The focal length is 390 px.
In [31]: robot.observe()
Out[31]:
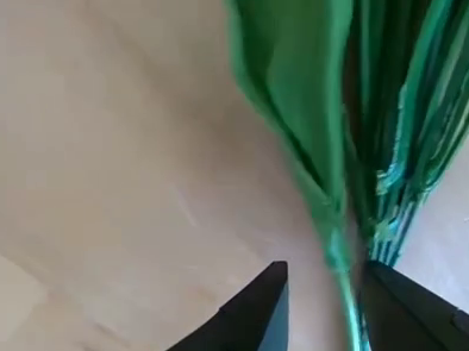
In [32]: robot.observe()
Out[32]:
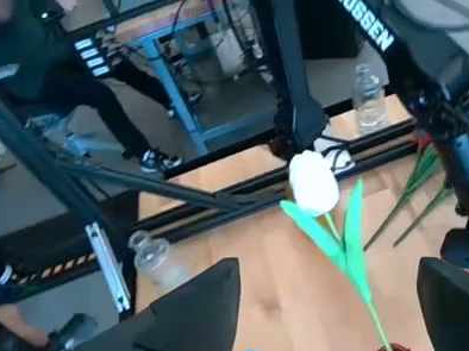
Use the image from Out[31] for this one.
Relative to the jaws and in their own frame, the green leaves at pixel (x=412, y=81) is 0.7 in right, 2.0 in up and 0.0 in back.
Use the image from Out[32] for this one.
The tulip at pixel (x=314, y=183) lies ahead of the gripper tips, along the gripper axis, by 6.8 in.
